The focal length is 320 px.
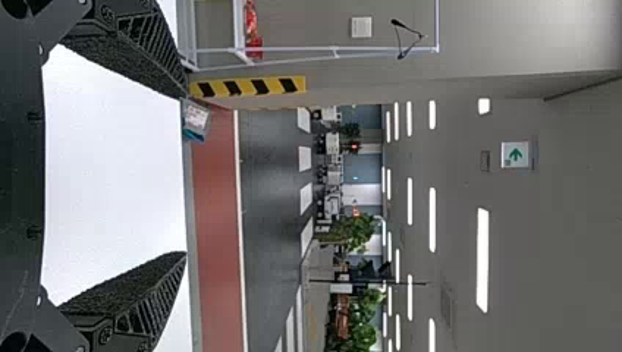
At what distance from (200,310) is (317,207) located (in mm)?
7583

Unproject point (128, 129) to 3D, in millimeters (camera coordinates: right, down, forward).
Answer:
(-236, -58, 407)

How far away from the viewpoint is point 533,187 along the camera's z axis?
9.210 feet

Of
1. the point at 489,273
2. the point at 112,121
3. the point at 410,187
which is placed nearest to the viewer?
the point at 112,121

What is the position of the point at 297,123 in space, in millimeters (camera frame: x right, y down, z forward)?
(-296, -1059, 6650)

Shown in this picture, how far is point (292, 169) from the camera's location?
6052mm

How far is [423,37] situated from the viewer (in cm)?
191.1

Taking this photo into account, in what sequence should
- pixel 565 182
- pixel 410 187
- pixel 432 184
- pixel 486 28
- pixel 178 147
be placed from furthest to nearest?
pixel 410 187
pixel 432 184
pixel 565 182
pixel 486 28
pixel 178 147

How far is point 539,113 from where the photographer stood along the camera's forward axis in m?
2.71

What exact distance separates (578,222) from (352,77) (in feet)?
6.32

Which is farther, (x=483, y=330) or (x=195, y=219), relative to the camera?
(x=483, y=330)

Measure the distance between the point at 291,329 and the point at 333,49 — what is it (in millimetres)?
4927

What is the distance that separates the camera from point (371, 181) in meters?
12.54

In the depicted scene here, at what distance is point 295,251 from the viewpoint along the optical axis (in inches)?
243.93

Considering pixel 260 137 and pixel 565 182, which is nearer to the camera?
pixel 565 182

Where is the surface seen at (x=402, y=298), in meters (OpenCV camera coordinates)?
(2.840, 3.852, 9.829)

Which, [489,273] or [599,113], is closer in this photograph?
[599,113]

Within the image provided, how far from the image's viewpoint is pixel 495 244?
3585 millimetres

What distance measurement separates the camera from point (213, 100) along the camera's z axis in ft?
7.64

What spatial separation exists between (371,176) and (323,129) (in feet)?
9.43

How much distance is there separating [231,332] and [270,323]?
1.45 metres

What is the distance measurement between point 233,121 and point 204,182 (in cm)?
85.0

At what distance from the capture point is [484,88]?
7.281ft
